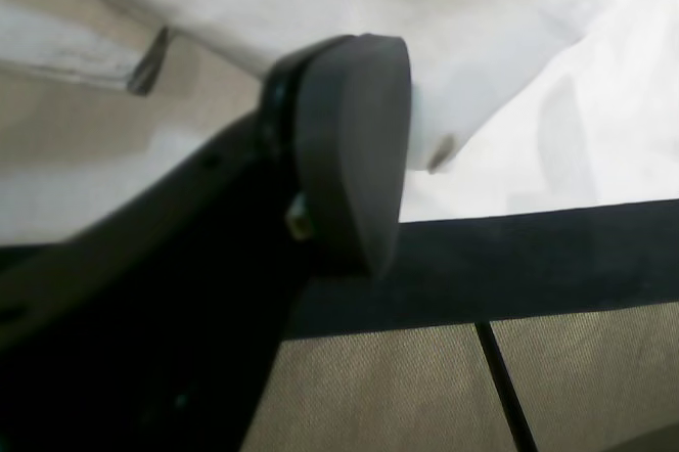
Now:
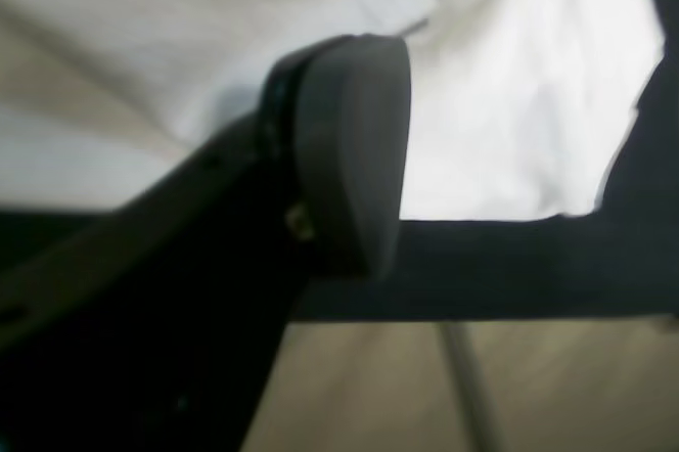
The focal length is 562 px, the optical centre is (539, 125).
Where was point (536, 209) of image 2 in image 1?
[507, 210]
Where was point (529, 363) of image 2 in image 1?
[562, 338]
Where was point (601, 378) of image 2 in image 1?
[636, 349]
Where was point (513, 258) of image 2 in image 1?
[490, 261]
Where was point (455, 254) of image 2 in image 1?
[427, 262]
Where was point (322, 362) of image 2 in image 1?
[358, 350]
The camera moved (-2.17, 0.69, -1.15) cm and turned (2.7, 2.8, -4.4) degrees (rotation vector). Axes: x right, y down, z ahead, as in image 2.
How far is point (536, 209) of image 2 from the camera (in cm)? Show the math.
In image 1: (507, 210)
Lens distortion: small
Corrected for the turn = (507, 210) rotated by (-2.7, -2.8, 4.4) degrees = (471, 234)
Shift in x = 471 − 536 = -65 px
Pixels from centre = 471 − 539 = -68 px
Depth = (focal length × move right − pixels from centre × move ahead) ÷ shift = (562 × (-2.17) − (-68) × (-1.15)) ÷ (-65) = (-1219.54 − 78.2) ÷ (-65) = -1297.74 ÷ (-65) = 20.0 cm
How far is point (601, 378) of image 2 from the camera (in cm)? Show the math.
In image 1: (636, 349)
Lens distortion: small
Corrected for the turn = (636, 349) rotated by (-2.7, -2.8, 4.4) degrees = (591, 385)
Shift in x = 591 − 601 = -10 px
Pixels from centre = 591 − 539 = 52 px
Depth = (focal length × move right − pixels from centre × move ahead) ÷ shift = (562 × (-2.17) − 52 × (-1.15)) ÷ (-10) = (-1219.54 − (-59.8)) ÷ (-10) = -1159.74 ÷ (-10) = 116.0 cm
